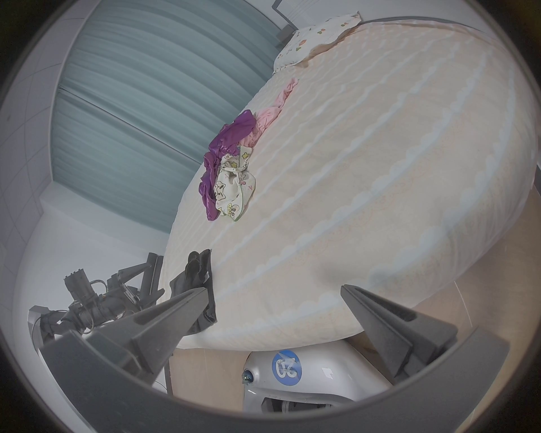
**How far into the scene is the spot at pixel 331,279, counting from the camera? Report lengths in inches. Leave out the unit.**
5.5

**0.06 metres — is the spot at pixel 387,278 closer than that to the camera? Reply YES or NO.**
NO.

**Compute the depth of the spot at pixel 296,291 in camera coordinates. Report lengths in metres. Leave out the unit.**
0.163

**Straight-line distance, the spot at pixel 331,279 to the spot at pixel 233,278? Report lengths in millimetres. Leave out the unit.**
189

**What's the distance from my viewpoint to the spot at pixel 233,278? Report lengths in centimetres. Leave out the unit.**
26.2

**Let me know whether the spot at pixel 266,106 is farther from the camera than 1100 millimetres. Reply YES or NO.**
NO.

